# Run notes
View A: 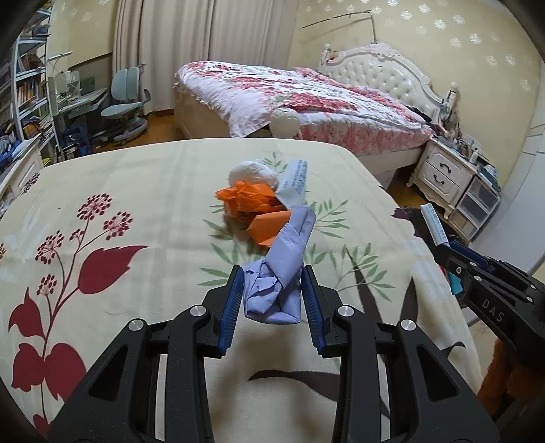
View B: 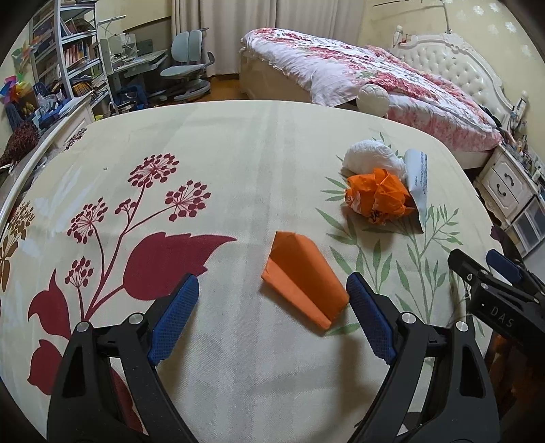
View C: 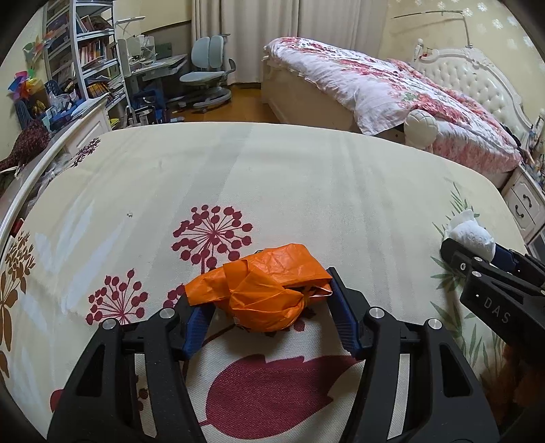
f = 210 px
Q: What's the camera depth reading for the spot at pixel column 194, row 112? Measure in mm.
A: 1825 mm
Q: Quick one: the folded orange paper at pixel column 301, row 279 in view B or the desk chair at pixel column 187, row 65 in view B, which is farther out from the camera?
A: The desk chair
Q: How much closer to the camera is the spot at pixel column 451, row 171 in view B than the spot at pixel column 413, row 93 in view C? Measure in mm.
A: 238 mm
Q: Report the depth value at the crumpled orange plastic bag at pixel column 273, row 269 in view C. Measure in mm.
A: 88 mm
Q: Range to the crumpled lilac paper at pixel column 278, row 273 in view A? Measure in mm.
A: 105 mm
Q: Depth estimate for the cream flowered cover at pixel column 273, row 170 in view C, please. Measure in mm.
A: 187 mm
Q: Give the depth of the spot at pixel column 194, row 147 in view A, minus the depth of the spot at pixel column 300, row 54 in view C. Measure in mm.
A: -566 mm
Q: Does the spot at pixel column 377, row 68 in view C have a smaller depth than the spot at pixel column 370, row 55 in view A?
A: Yep
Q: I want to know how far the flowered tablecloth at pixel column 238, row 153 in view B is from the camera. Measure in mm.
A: 203 mm
